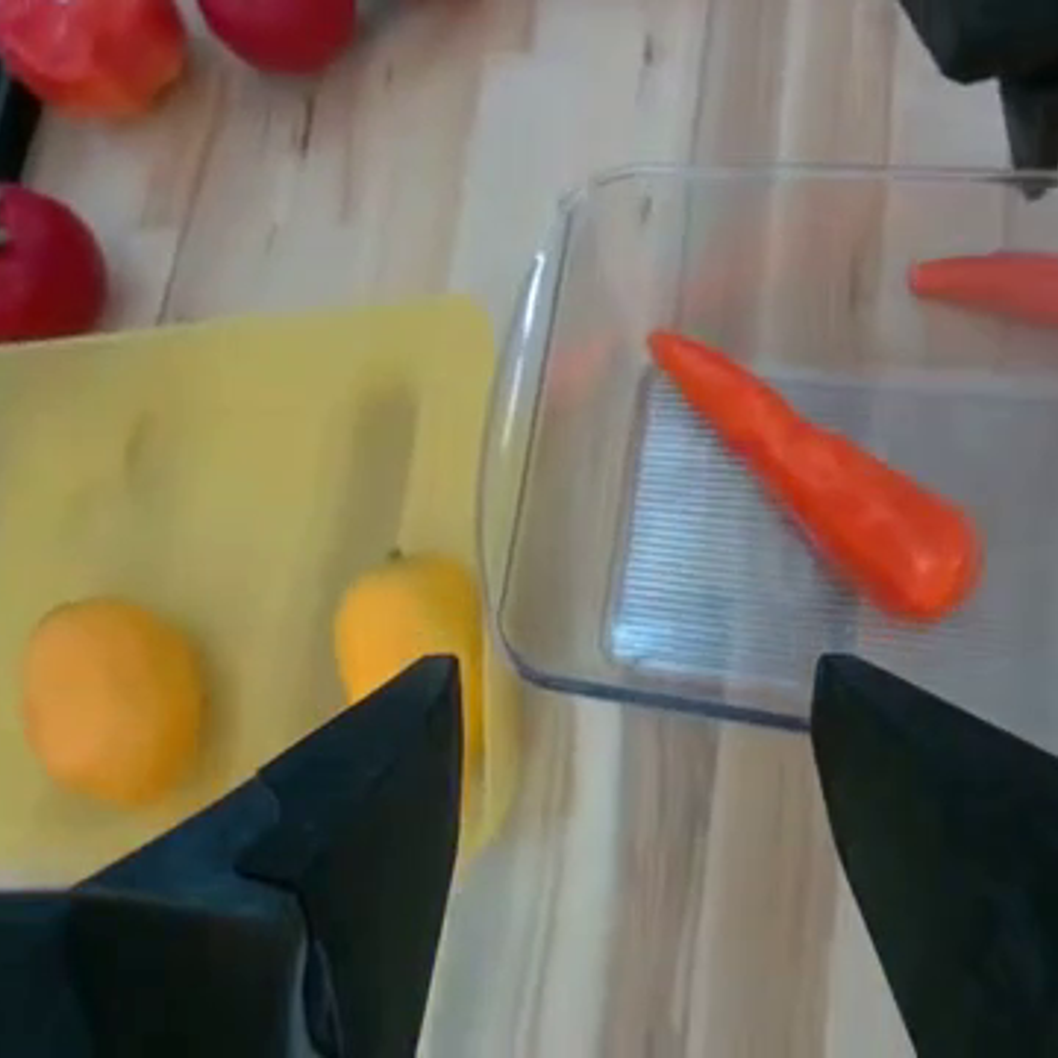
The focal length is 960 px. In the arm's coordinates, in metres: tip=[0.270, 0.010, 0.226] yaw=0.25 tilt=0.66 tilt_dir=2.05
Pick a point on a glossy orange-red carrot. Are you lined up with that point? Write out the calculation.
Glossy orange-red carrot: pixel (889, 533)
Going straight down, the gripper lands at: (701, 785)
Gap right in the picture ~ 0.066 m
Gap up in the picture ~ 0.078 m
Picture right, in the arm's axes = (cos(yaw), sin(yaw)) = (cos(0.25), sin(0.25)) = (0.969, 0.247)
Picture up, in the arm's axes = (-sin(yaw), cos(yaw)) = (-0.247, 0.969)
Move = gap right * picture right + gap up * picture up = 0.066 * (0.969, 0.247) + 0.078 * (-0.247, 0.969) = (0.045, 0.092) m
Goal = tip + move = (0.270, 0.010) + (0.045, 0.092) = (0.315, 0.102) m
Length of the move = sqrt(0.045**2 + 0.092**2) = 0.102 m
Lined up (within 0.02 m)? 0.102 >= 0.02, so no
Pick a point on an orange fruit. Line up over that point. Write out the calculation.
Orange fruit: pixel (113, 662)
Going straight down, the gripper lands at: (701, 785)
Gap right in the picture ~ -0.201 m
Gap up in the picture ~ 0.041 m
Picture right, in the arm's axes = (cos(yaw), sin(yaw)) = (cos(0.25), sin(0.25)) = (0.969, 0.247)
Picture up, in the arm's axes = (-sin(yaw), cos(yaw)) = (-0.247, 0.969)
Move = gap right * picture right + gap up * picture up = -0.201 * (0.969, 0.247) + 0.041 * (-0.247, 0.969) = (-0.205, -0.010) m
Goal = tip + move = (0.270, 0.010) + (-0.205, -0.010) = (0.065, 0.000) m
Length of the move = sqrt((-0.205)**2 + (-0.010)**2) = 0.205 m
Lined up before the move (within 0.02 m)? 0.205 >= 0.02, so no
